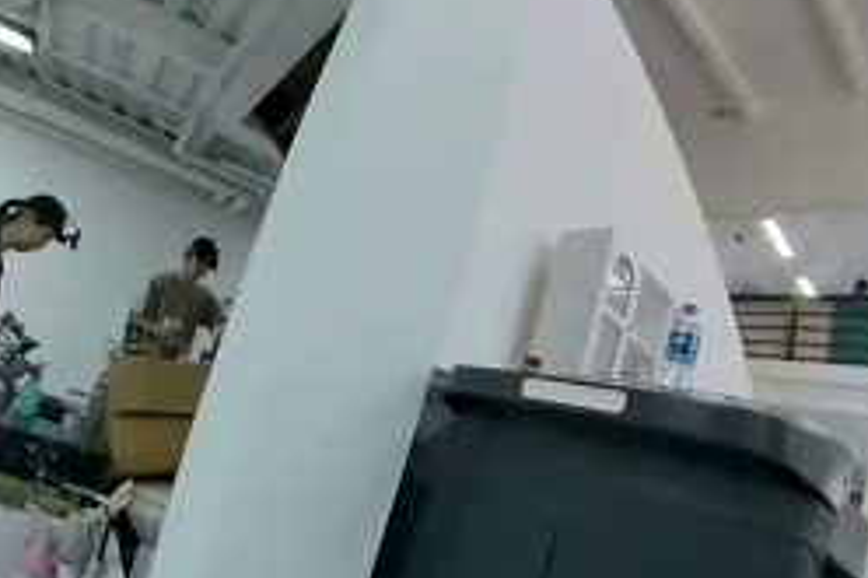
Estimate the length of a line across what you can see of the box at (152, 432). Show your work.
Physical size ≈ 40.4 cm
Edge pixels: (149, 474), (159, 362)
Apparent size = √((159 - 149)² + (474 - 362)²) = 112 px
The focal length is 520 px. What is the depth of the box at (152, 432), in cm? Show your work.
Distance = focal length × physical size / apparent size = 520 × 40.4 / 112 = 187.6 cm
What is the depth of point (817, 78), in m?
4.085
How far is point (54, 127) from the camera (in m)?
3.242
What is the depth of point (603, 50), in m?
2.290
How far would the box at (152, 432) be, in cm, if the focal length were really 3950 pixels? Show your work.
Distance = focal length × physical size / apparent size = 3950 × 40.4 / 112 = 1424.8 cm
